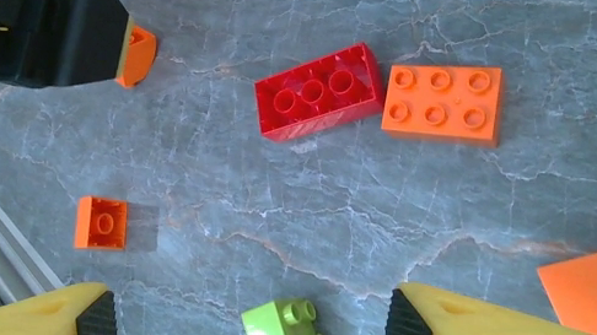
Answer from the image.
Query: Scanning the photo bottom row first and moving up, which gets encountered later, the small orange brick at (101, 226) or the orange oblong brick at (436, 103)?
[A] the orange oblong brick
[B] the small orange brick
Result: [A] the orange oblong brick
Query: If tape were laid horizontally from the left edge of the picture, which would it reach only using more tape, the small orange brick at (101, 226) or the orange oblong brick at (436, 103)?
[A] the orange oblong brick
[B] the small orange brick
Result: [A] the orange oblong brick
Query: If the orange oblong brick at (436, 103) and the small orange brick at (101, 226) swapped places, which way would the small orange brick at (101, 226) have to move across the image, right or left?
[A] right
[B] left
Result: [A] right
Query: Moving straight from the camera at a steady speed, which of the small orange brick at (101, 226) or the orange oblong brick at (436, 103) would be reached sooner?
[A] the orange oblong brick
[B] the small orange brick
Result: [A] the orange oblong brick
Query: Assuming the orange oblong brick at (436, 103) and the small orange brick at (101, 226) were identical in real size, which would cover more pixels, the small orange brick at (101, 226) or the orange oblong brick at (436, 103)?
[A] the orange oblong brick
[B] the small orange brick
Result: [A] the orange oblong brick
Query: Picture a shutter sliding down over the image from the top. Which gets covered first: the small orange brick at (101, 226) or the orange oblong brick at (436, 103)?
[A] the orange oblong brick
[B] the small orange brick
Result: [A] the orange oblong brick
